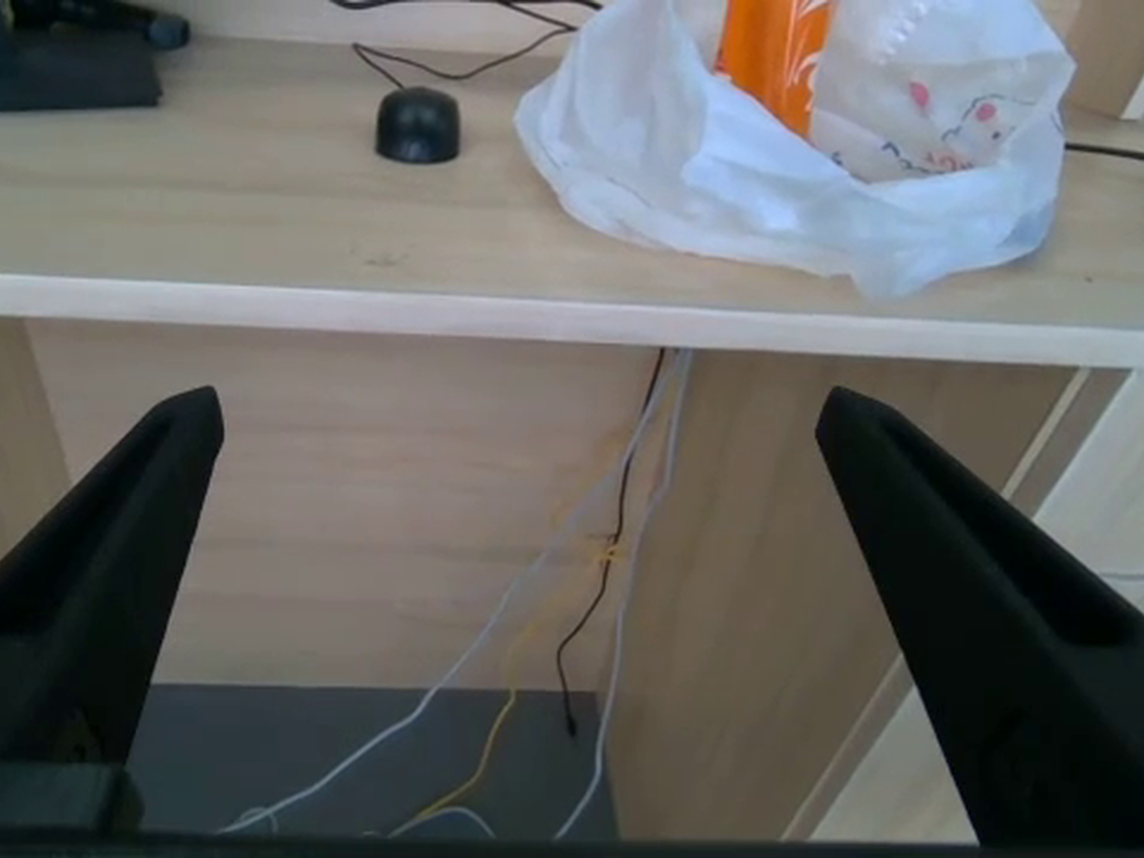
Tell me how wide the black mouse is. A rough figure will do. Probably around 5 cm.
